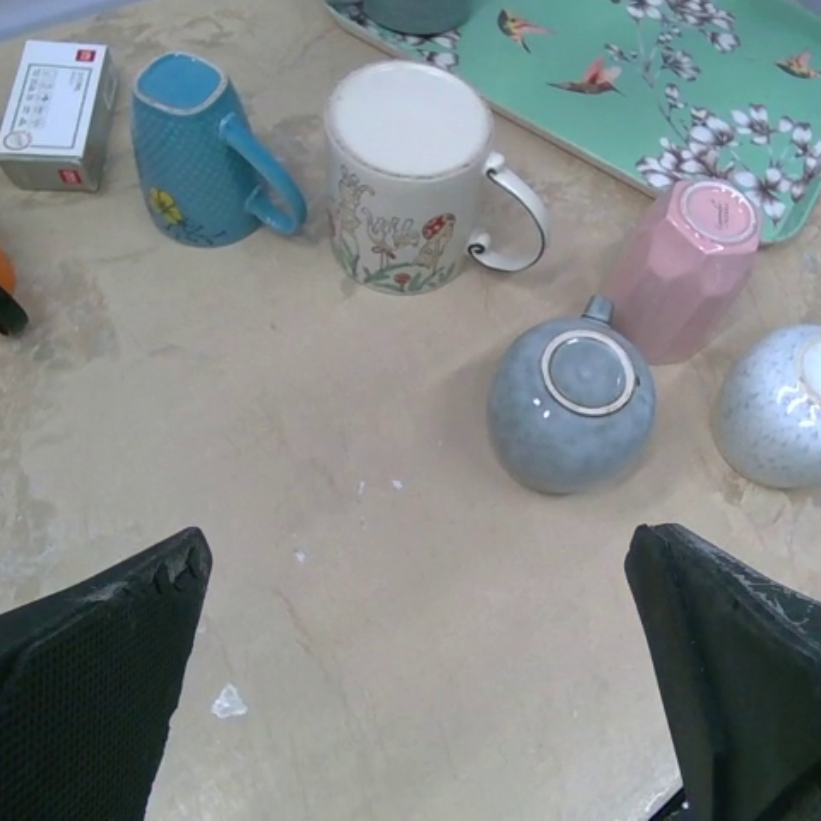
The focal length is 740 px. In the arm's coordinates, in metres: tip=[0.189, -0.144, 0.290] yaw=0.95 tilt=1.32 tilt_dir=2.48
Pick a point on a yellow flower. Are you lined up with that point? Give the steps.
Yellow flower: at (163, 204)
Where the gripper would land if it went straight down: (391, 705)
Error right in the picture: about -0.162 m
Error up in the picture: about 0.296 m
Picture right, in the arm's axes = (cos(yaw), sin(yaw)) = (cos(0.95), sin(0.95)) = (0.582, 0.813)
Picture up, in the arm's axes = (-sin(yaw), cos(yaw)) = (-0.813, 0.582)
Move = error right * picture right + error up * picture up = -0.162 * (0.582, 0.813) + 0.296 * (-0.813, 0.582) = (-0.335, 0.041) m
New position = tip + move = (0.189, -0.144) + (-0.335, 0.041) = (-0.146, -0.103) m
Distance to move = sqrt((-0.335)^2 + 0.041^2) = 0.337 m
Lined up (within 0.02 m)? 0.337 >= 0.02, so no
